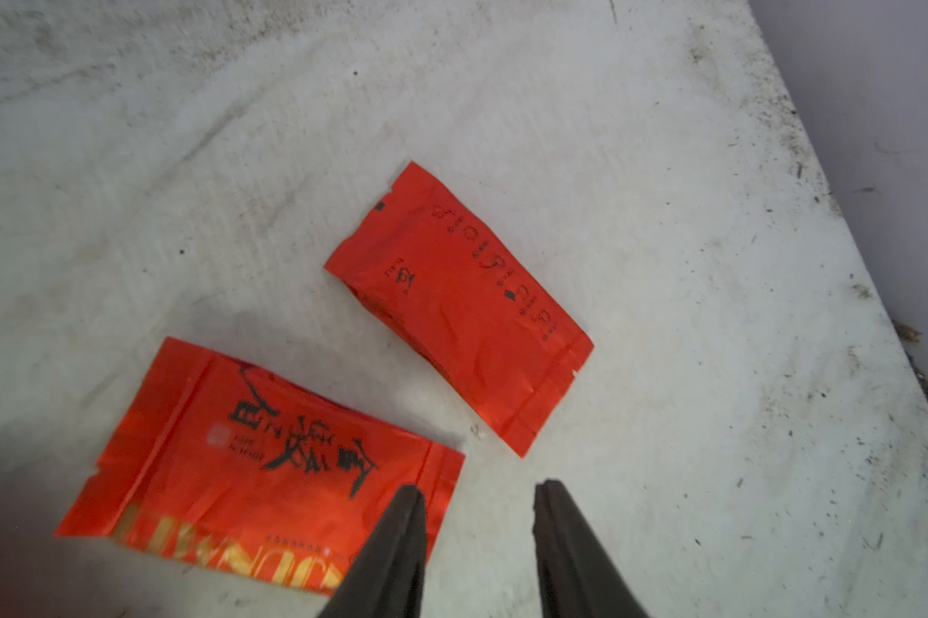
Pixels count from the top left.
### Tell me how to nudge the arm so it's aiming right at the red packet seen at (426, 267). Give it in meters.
0.020 m left / 0.031 m up

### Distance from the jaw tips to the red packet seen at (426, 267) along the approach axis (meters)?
0.067 m

